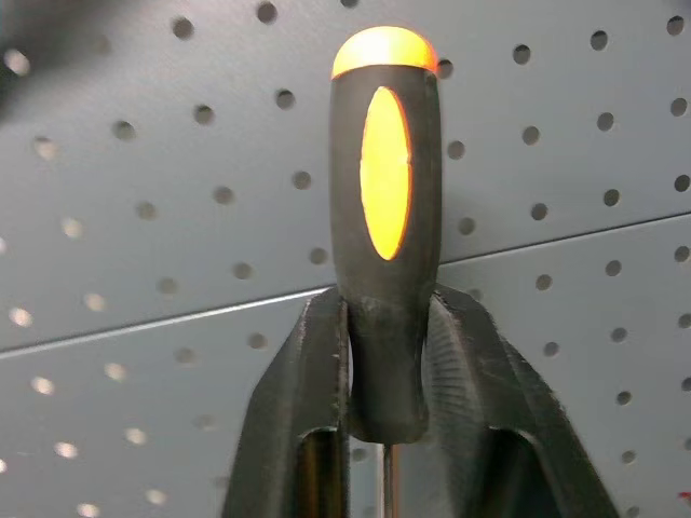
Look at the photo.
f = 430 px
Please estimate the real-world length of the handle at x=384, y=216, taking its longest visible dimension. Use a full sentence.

The longest measurement of the handle at x=384, y=216 is around 3.4 inches.

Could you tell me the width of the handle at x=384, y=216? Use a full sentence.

The breadth of the handle at x=384, y=216 is about 0.8 inches.

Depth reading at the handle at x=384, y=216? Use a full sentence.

The image puts the handle at x=384, y=216 at a depth of 3.2 inches.

